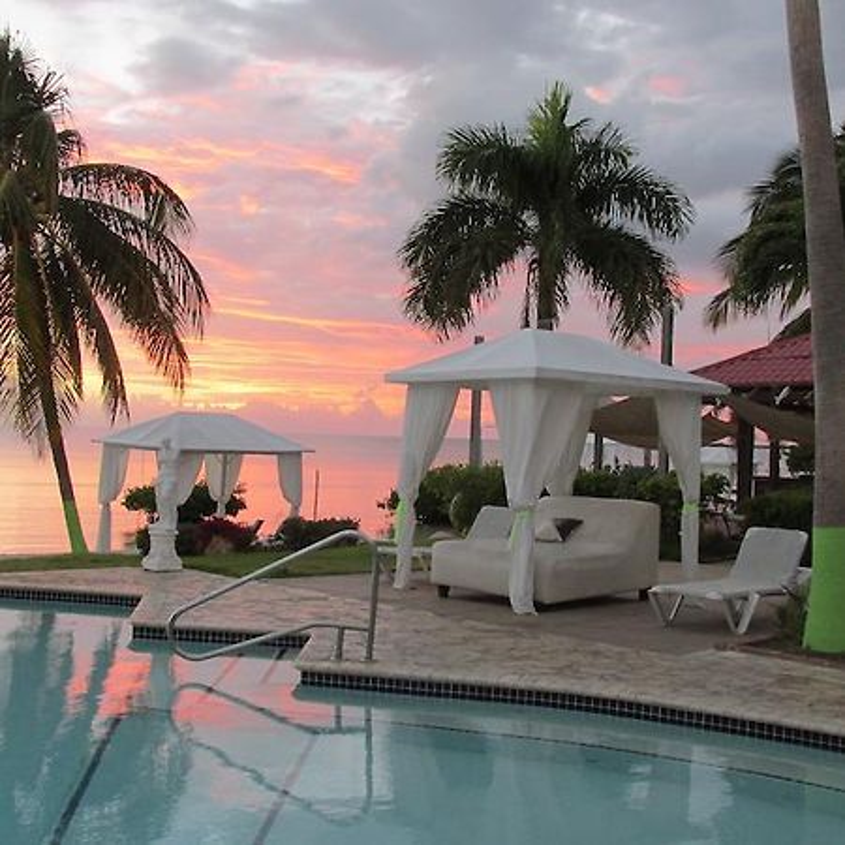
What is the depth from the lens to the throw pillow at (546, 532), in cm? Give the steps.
Edges: (534, 536), (561, 536)
True size parallel to the image plane ≈ 25.2 cm
Apparent size = 561 - 534 = 27 px
Focal length ≈ 1150 px
Distance from the camera = focal length × true size / apparent size = 1150 × 25.2 / 27 = 1073.3 cm
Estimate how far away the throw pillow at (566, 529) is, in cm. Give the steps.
Edges: (554, 523), (583, 523)
True size parallel to the image plane ≈ 27.6 cm
Apparent size = 583 - 554 = 29 px
Distance from the camera = focal length × true size / apparent size = 1150 × 27.6 / 29 = 1094.5 cm
